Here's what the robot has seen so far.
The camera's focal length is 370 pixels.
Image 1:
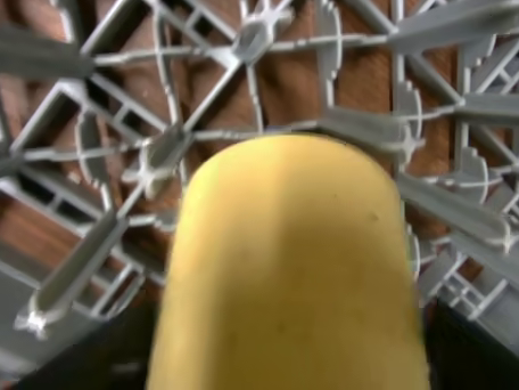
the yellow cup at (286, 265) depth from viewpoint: 7.8 centimeters
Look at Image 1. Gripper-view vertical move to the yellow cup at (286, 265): up
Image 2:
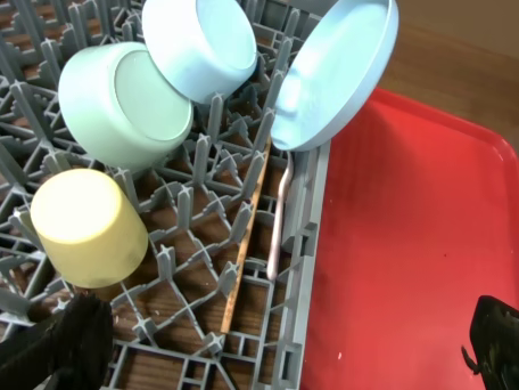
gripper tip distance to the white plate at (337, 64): 34.4 centimeters
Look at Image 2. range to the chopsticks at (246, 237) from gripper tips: 26.8 centimeters
